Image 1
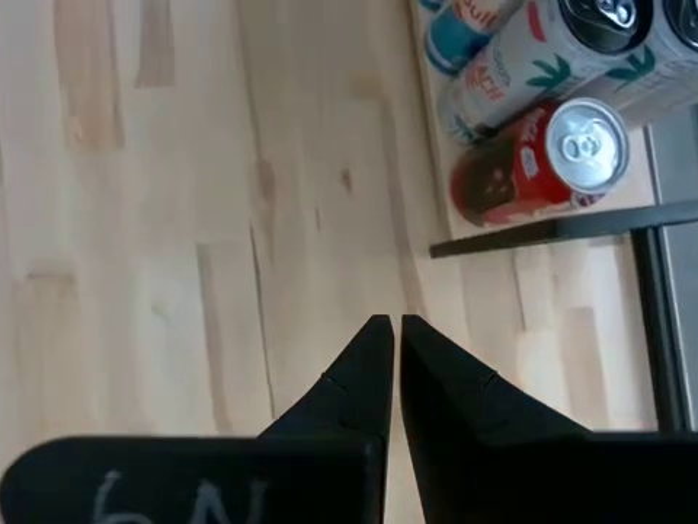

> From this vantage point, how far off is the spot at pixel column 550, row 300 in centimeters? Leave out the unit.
43.6
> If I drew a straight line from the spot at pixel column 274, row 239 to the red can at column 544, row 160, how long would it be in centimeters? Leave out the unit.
21.9
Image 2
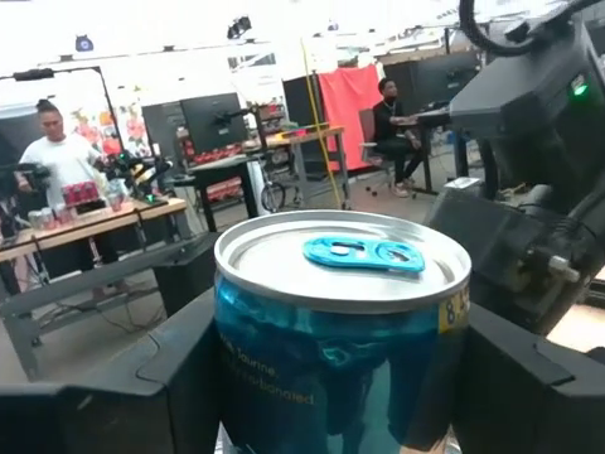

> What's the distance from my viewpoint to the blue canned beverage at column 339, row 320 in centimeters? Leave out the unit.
6.6
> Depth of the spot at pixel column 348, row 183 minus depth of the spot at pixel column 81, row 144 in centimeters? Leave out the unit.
251.1
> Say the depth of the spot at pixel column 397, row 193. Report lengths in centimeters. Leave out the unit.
511.2
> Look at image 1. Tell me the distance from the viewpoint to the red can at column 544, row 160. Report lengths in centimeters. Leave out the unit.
25.6
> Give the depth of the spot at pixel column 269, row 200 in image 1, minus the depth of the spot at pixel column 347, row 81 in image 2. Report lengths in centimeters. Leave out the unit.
-496.1
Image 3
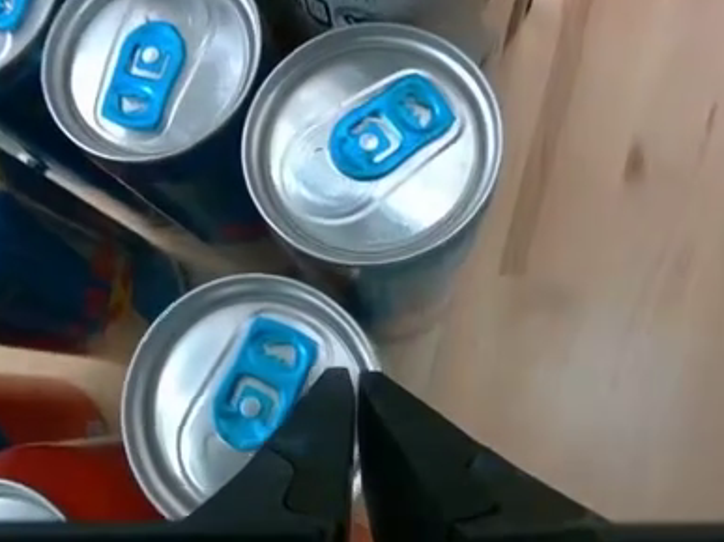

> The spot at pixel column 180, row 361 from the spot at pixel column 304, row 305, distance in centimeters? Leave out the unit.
2.7
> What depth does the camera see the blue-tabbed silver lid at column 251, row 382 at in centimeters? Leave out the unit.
11.3
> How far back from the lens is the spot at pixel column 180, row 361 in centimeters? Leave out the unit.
11.6
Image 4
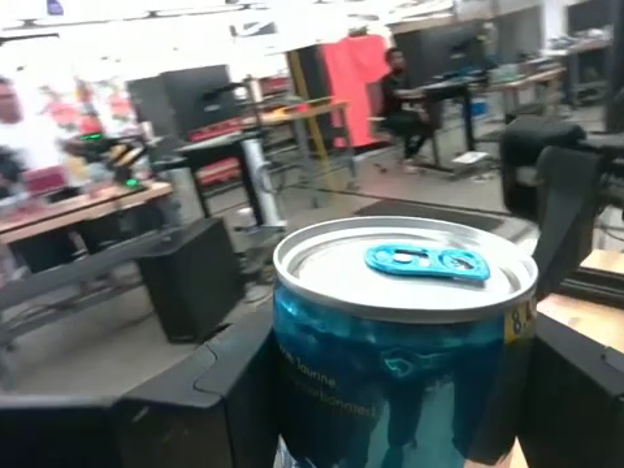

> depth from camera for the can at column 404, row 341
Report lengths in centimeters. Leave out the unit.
6.5
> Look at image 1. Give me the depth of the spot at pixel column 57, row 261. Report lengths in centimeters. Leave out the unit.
35.8
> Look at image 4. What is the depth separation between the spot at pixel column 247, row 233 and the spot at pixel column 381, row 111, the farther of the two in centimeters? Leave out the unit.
125.4
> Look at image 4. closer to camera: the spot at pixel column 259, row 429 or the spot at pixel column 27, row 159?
spot at pixel column 259, row 429
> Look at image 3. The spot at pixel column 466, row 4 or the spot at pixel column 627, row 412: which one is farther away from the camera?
spot at pixel column 627, row 412
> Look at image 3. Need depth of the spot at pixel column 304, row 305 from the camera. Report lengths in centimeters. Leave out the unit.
11.7
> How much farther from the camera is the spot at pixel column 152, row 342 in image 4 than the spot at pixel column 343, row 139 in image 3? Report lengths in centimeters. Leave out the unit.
246.7
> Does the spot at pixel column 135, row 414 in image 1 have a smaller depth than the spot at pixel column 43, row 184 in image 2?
Yes
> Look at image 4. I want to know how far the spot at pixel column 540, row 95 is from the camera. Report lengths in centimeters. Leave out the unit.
455.6
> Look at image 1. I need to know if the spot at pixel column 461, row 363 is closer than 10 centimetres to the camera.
Yes
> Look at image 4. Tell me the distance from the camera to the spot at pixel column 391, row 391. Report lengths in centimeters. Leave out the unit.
6.6
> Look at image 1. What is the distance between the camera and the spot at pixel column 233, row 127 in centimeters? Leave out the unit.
39.1
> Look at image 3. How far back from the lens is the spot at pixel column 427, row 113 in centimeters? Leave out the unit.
12.2
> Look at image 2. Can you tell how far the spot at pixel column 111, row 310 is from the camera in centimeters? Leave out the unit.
304.8
